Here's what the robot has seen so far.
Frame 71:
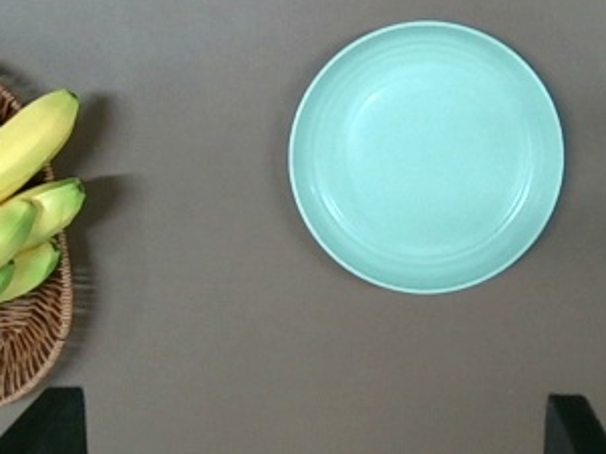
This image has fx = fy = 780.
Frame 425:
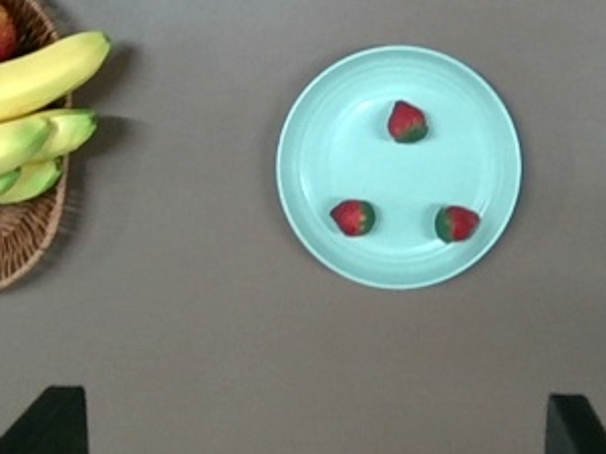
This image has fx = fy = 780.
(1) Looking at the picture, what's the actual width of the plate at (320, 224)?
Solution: about 20.2 centimeters
